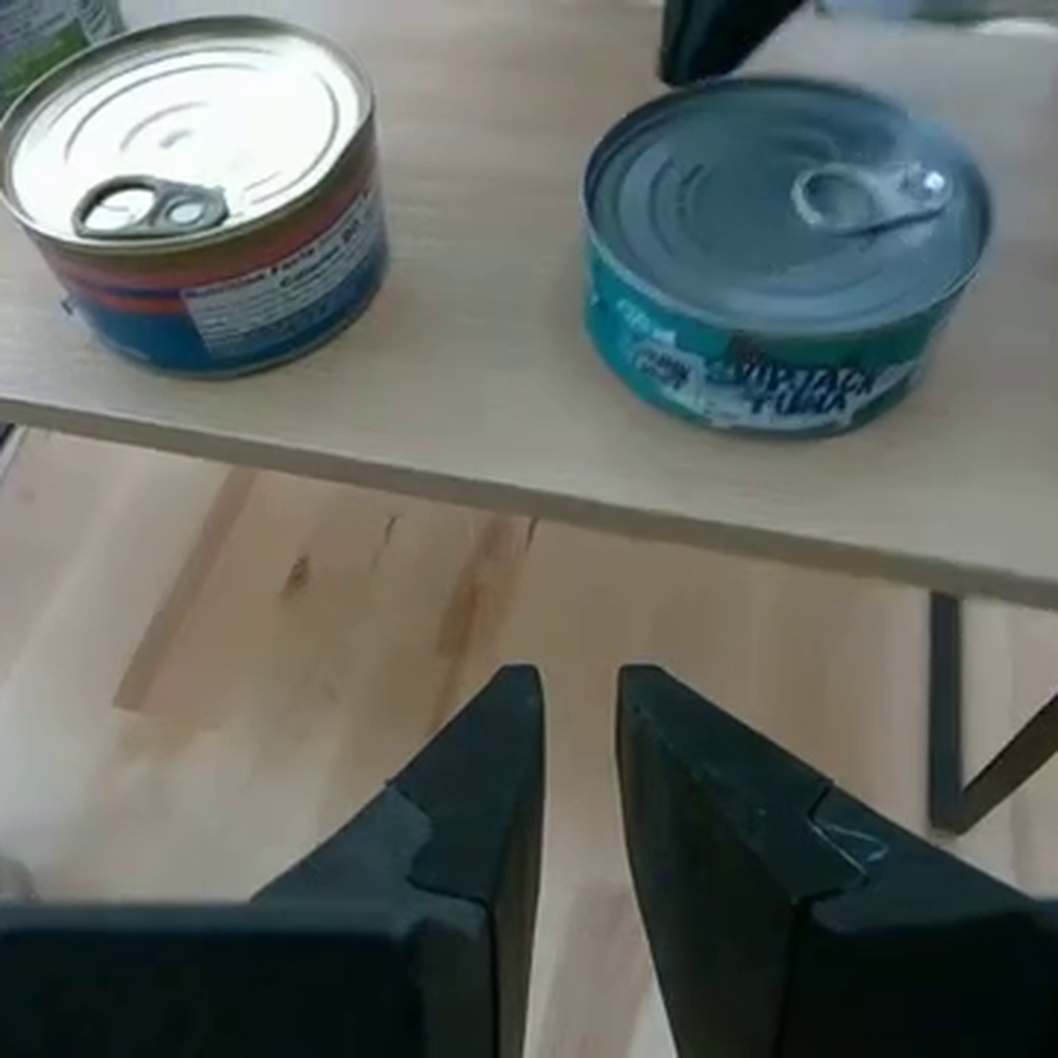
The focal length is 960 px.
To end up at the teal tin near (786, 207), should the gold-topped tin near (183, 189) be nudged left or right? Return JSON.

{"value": "right"}

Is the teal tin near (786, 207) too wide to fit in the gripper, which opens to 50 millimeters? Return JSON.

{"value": true}

